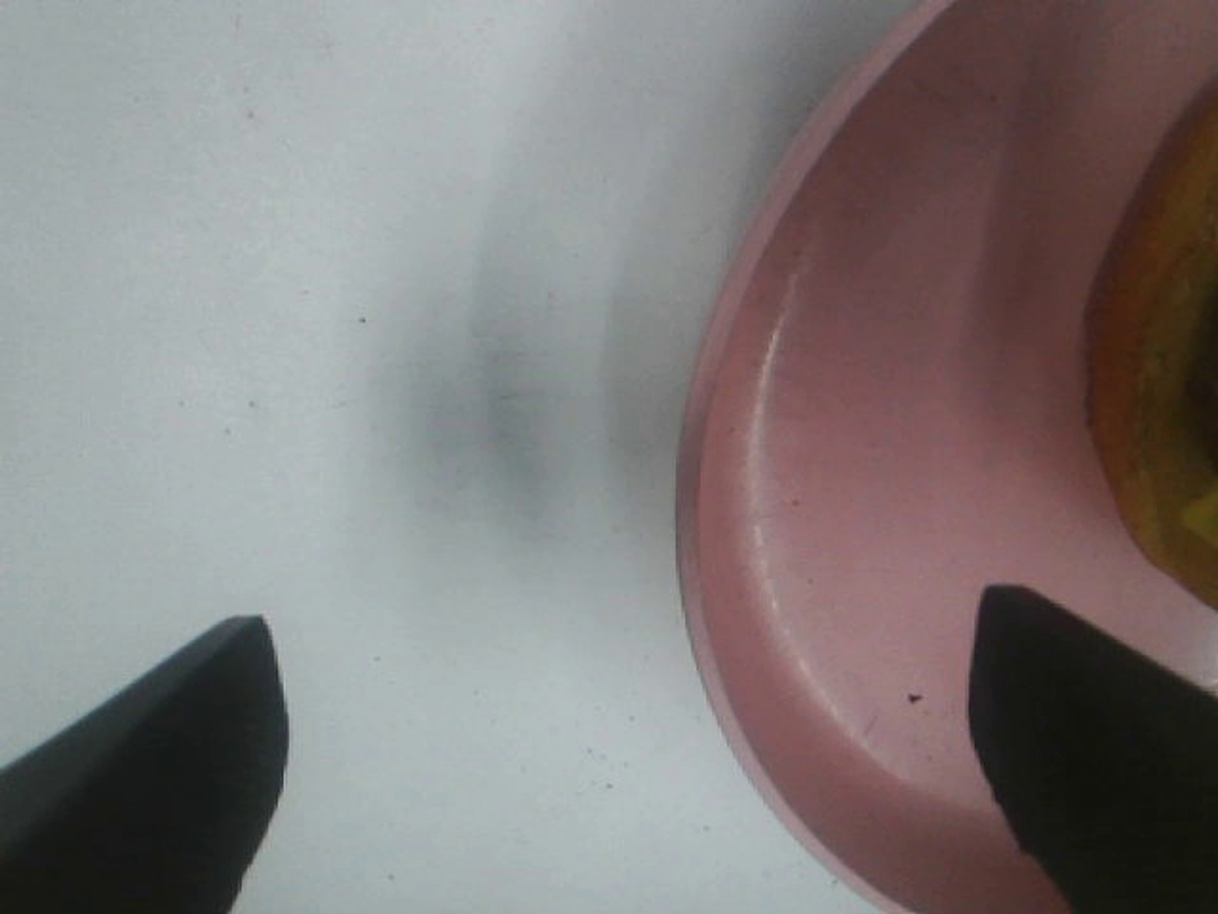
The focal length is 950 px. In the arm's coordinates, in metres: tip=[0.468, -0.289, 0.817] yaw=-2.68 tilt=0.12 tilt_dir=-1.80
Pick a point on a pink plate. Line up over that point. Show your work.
Pink plate: at (859, 497)
Going straight down, the gripper lands at: (580, 511)
Error right in the picture ~ 0.052 m
Error up in the picture ~ 0.001 m
Picture right, in the arm's axes = (cos(yaw), sin(yaw)) = (cos(-2.68), sin(-2.68)) = (-0.895, -0.445)
Picture up, in the arm's axes = (-sin(yaw), cos(yaw)) = (0.445, -0.895)
Move = error right * picture right + error up * picture up = 0.052 * (-0.895, -0.445) + 0.001 * (0.445, -0.895) = (-0.046, -0.024) m
New position = tip + move = (0.468, -0.289) + (-0.046, -0.024) = (0.422, -0.313) m
Length of the move = sqrt((-0.046)**2 + (-0.024)**2) = 0.052 m
Lined up before moving (within 0.02 m)? 0.052 >= 0.02, so no
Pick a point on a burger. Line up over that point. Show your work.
Burger: at (1169, 343)
Going straight down, the gripper lands at: (580, 511)
Error right in the picture ~ 0.093 m
Error up in the picture ~ 0.034 m
Picture right, in the arm's axes = (cos(yaw), sin(yaw)) = (cos(-2.68), sin(-2.68)) = (-0.895, -0.445)
Picture up, in the arm's axes = (-sin(yaw), cos(yaw)) = (0.445, -0.895)
Move = error right * picture right + error up * picture up = 0.093 * (-0.895, -0.445) + 0.034 * (0.445, -0.895) = (-0.068, -0.072) m
New position = tip + move = (0.468, -0.289) + (-0.068, -0.072) = (0.400, -0.361) m
Length of the move = sqrt((-0.068)**2 + (-0.072)**2) = 0.099 m
Lined up before moving (within 0.02 m)? 0.099 >= 0.02, so no
